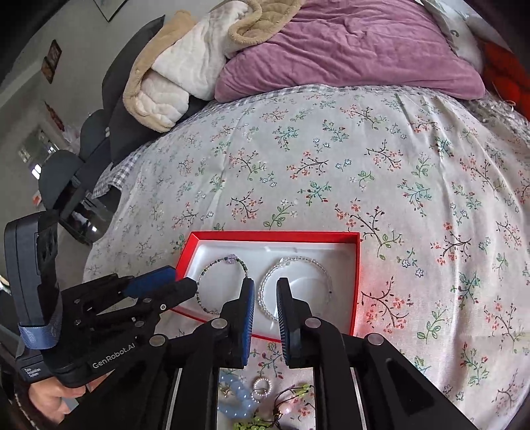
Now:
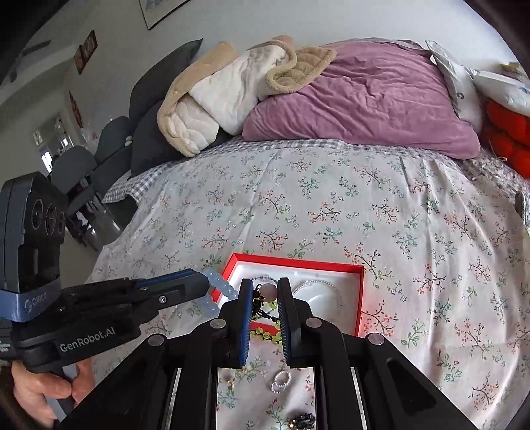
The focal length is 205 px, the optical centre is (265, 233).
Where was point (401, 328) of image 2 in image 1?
[418, 316]
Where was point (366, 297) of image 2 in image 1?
[369, 274]
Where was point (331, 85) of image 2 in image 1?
[305, 29]
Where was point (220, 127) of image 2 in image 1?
[191, 95]
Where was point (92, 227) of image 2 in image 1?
[92, 225]
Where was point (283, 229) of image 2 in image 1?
[258, 191]
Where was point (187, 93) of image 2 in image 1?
[150, 69]
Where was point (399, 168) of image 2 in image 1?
[396, 105]
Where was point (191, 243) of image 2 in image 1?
[163, 225]
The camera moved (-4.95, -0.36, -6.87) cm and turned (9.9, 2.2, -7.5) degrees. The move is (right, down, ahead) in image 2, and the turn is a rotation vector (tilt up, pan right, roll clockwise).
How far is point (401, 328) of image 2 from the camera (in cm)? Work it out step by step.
In image 1: (418, 316)
Lens distortion: too large to triangulate
Estimated depth: about 19.4 cm
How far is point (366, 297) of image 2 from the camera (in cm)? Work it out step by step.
In image 1: (369, 274)
Lens distortion: too large to triangulate
Estimated depth: about 24.3 cm
